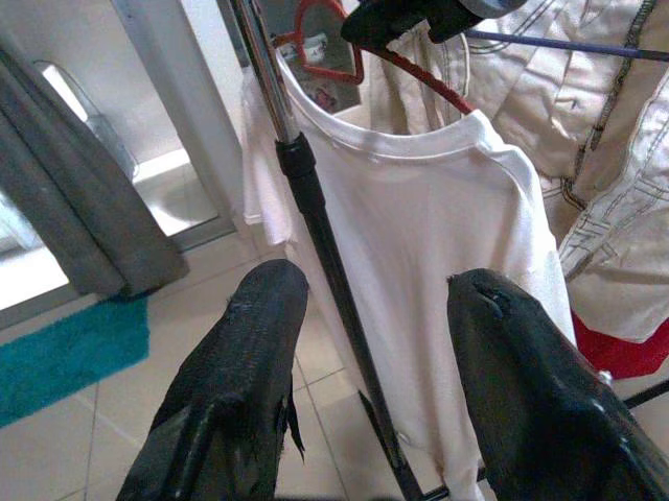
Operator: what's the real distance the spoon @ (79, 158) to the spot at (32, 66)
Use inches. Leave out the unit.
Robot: Can't see any spoon
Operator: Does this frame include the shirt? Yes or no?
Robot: Yes
